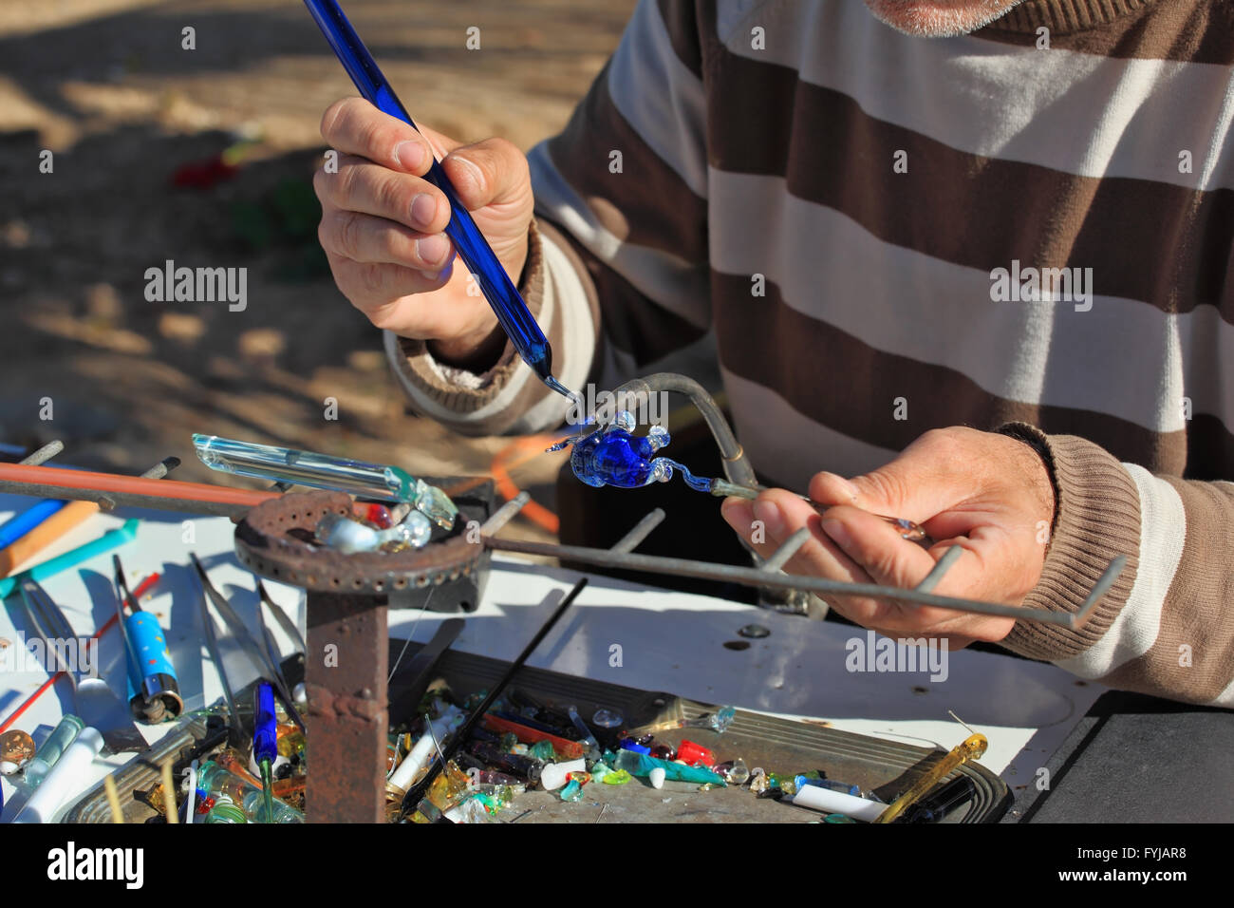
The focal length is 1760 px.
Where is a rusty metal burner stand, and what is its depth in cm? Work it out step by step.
Location: (349, 637)
Endpoints: (345, 494), (349, 821)
Apparent size = √((349 - 345)² + (821 - 494)²) = 327 px
Real size ≈ 12.4 cm
Distance = focal length · real size / apparent size = 1760 · 12.4 / 327 = 66.7 cm
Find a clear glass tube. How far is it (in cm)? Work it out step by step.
Location: (324, 475)
Endpoints: (193, 444), (457, 509)
Apparent size = √((457 - 193)² + (509 - 444)²) = 272 px
Real size ≈ 10.7 cm
Distance = focal length · real size / apparent size = 1760 · 10.7 / 272 = 69.2 cm
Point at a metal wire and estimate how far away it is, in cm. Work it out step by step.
Location: (807, 582)
Endpoints: (481, 538), (1093, 602)
Apparent size = √((1093 - 481)² + (602 - 538)²) = 615 px
Real size ≈ 22.3 cm
Distance = focal length · real size / apparent size = 1760 · 22.3 / 615 = 63.8 cm
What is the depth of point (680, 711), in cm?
85.6
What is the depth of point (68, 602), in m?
0.971
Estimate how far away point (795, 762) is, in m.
0.820
